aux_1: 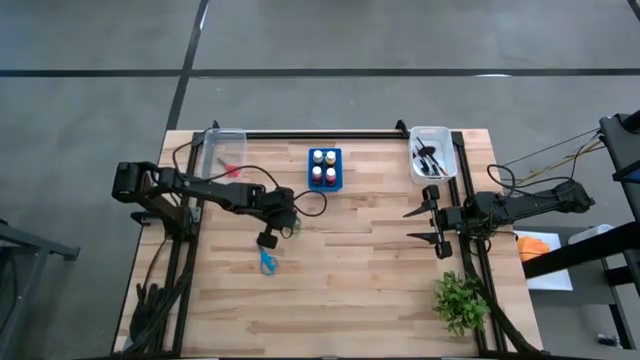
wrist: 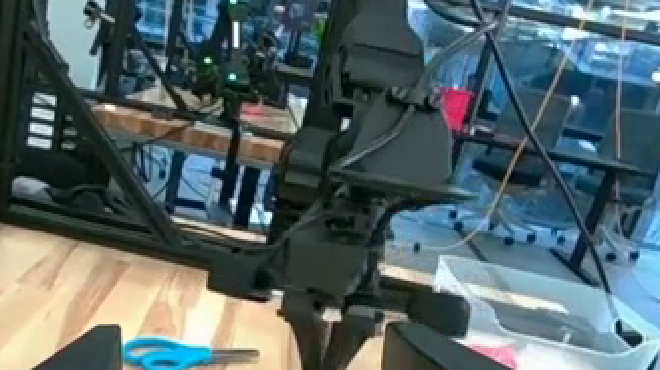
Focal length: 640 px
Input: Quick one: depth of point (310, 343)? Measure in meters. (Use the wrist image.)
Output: 0.46m.
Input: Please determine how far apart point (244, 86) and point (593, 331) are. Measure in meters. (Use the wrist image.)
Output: 1.38m.
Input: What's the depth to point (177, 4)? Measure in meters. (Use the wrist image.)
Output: 3.57m.
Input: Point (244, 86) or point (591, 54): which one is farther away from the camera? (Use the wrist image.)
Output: Point (591, 54).
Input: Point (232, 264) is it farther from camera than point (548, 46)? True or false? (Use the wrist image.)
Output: False.
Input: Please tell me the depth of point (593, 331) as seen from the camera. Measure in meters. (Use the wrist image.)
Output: 0.76m.
